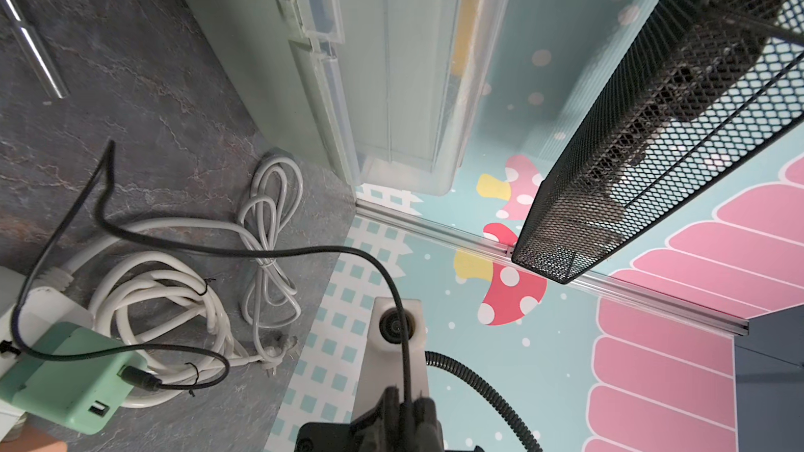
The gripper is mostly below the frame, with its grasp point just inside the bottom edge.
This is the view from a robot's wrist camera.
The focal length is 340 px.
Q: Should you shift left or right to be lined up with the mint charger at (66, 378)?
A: Left
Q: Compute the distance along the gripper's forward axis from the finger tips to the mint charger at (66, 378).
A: Approx. 6.5 centimeters
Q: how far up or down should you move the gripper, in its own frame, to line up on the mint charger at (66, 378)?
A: Down by 4.1 centimeters
